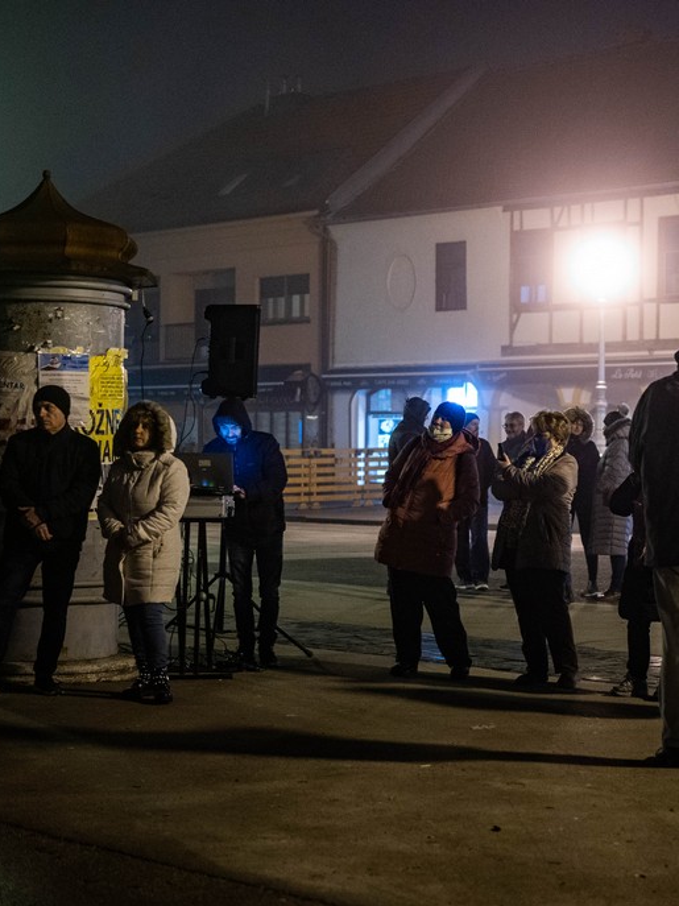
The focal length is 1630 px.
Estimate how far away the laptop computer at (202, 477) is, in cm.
961.7
